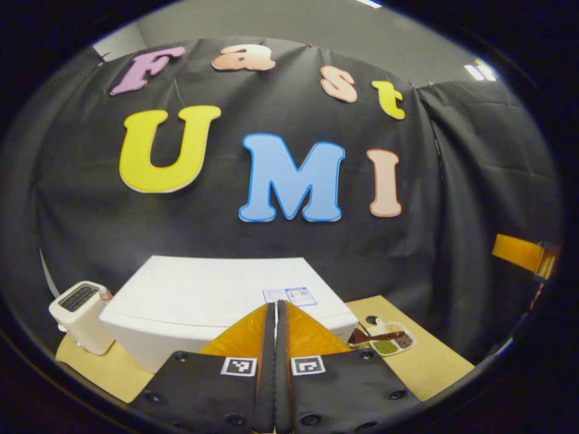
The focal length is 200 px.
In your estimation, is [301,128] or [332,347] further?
[301,128]

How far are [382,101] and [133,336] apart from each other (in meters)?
1.198

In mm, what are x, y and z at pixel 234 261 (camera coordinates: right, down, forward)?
(-137, 126, 455)

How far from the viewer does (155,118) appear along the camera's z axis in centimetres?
43.7

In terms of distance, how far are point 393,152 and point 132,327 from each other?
3.291 ft

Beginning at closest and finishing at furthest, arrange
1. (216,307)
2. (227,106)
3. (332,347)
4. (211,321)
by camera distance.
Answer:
(332,347)
(211,321)
(216,307)
(227,106)

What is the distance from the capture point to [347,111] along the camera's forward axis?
2.079ft

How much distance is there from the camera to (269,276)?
393 mm

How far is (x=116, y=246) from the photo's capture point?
0.430 metres

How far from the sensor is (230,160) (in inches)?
21.31

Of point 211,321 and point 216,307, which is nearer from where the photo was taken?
point 211,321

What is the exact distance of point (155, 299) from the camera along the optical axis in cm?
24.0

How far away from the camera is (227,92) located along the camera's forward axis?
50.2 centimetres

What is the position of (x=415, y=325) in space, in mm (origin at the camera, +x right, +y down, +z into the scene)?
(485, 448, 487)

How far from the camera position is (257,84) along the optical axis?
0.521 meters

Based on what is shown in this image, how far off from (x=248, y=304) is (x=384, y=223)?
637mm

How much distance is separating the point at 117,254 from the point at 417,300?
132.4cm
